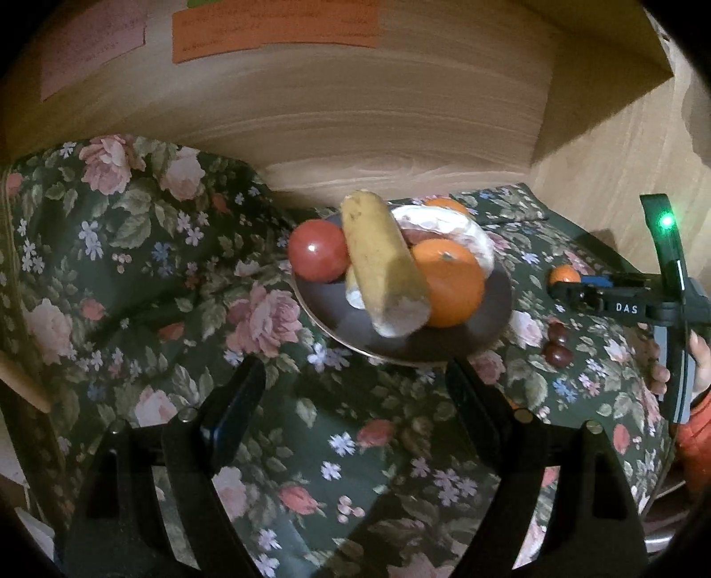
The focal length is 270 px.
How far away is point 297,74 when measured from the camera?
213 millimetres

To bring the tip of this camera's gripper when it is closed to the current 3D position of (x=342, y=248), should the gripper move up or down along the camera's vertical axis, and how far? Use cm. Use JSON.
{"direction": "up", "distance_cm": 6.5}

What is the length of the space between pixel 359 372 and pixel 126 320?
0.201 metres

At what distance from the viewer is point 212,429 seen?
0.205ft

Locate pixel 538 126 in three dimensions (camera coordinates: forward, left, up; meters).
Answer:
(0.330, -0.323, 0.285)

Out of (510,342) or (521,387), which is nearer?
(521,387)

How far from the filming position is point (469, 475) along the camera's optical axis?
0.132 metres

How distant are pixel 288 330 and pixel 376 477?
126 mm

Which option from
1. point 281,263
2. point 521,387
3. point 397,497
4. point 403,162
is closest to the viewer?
point 397,497

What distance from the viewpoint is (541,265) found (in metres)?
0.283

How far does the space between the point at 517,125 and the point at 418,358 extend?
0.412 m

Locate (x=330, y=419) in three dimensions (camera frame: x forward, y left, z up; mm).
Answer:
(162, 14, -84)

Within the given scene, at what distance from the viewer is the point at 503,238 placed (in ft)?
1.029

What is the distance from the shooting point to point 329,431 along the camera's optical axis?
157 millimetres

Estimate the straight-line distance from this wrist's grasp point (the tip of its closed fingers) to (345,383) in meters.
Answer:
0.059

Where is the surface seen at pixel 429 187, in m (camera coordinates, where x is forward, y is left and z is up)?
(0.370, -0.111, 0.149)

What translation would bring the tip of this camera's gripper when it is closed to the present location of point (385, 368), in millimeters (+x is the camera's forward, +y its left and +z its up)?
(59, -24, -22)

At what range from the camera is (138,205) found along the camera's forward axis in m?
0.147

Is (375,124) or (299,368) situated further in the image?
(375,124)

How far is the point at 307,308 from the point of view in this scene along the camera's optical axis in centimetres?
19.5

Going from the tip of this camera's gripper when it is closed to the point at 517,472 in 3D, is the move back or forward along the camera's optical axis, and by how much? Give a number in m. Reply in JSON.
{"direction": "back", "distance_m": 0.084}

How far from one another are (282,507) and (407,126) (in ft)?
1.282

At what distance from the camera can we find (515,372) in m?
0.184

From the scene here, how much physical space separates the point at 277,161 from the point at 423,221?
0.184 meters

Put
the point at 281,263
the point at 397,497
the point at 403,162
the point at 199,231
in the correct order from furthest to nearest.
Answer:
the point at 403,162
the point at 281,263
the point at 199,231
the point at 397,497

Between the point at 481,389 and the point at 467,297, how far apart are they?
105mm

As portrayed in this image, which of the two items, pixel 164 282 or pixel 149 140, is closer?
pixel 149 140
